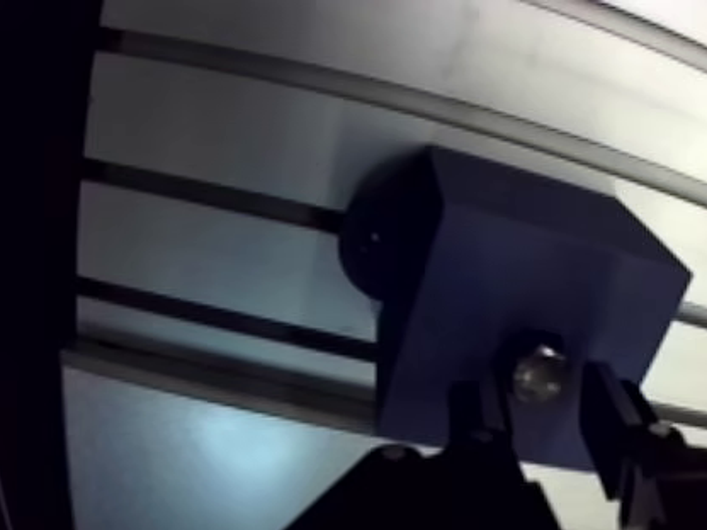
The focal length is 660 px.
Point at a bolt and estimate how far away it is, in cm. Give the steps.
Location: (537, 374)
Edge pixels: (512, 374), (566, 374)
Size in the image = 566 - 512 = 54 px
Actual size ~ 1.5 cm
Distance from the camera = focal length * actual size / size in the image = 660 * 1.5 / 54 = 18.3 cm
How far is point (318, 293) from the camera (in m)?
0.248
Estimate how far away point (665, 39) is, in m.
0.213
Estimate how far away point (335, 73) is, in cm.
21.5
